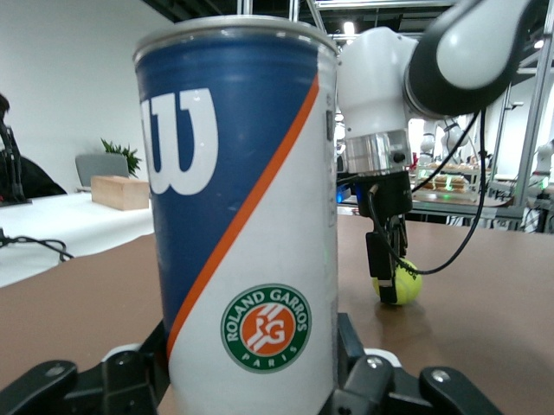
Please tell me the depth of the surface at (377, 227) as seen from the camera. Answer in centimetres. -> It's roughly 41.8 centimetres from the lens.
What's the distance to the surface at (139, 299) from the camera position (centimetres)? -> Maybe 45.6 centimetres.
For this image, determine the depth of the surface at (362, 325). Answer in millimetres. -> I'd say 415 millimetres.
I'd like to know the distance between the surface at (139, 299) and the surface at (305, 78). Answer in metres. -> Estimated: 0.437 metres.
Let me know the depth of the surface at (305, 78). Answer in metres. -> I'd say 0.102 metres.
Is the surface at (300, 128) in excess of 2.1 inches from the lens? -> yes
